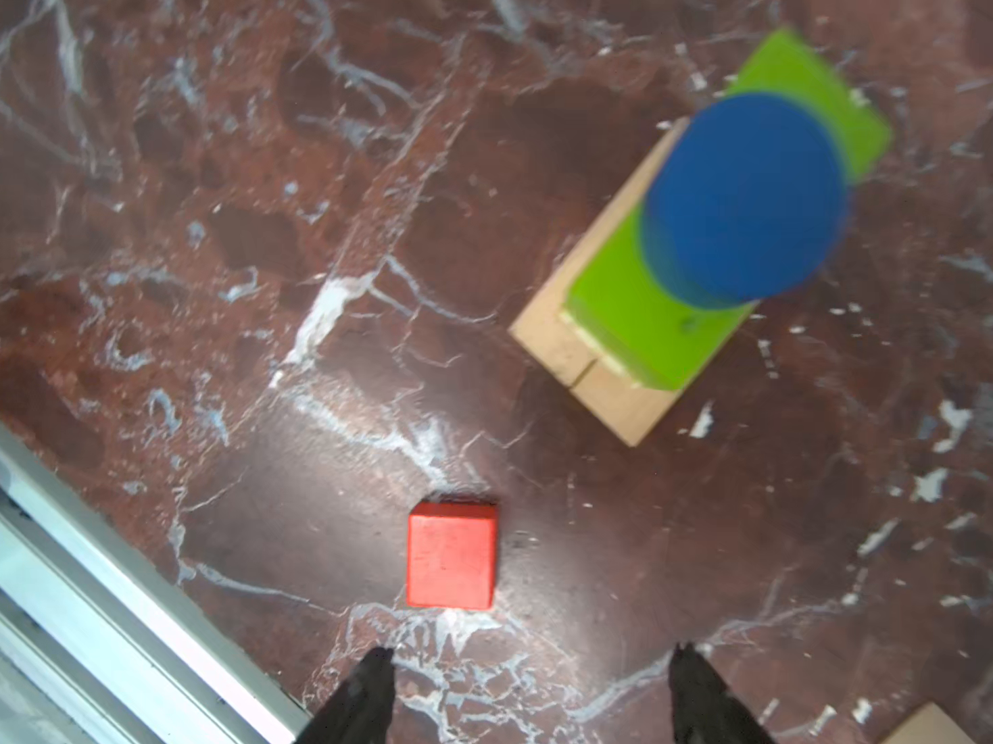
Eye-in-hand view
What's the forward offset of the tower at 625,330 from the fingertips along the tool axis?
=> 2.6cm.
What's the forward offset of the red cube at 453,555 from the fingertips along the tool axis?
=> 5.7cm.
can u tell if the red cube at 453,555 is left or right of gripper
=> Left.
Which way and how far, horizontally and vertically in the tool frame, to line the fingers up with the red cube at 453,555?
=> 2.4cm to the left / 2.5cm down.
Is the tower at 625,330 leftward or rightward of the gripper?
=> Right.
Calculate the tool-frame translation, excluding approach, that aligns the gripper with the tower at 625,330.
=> 2.1cm to the right / 6.0cm up.
